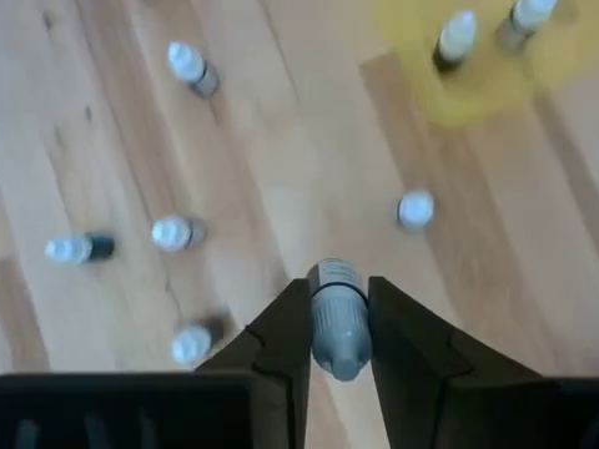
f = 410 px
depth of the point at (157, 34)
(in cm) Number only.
27.7
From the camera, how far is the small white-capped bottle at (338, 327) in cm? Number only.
8.9
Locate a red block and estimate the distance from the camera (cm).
Not found.
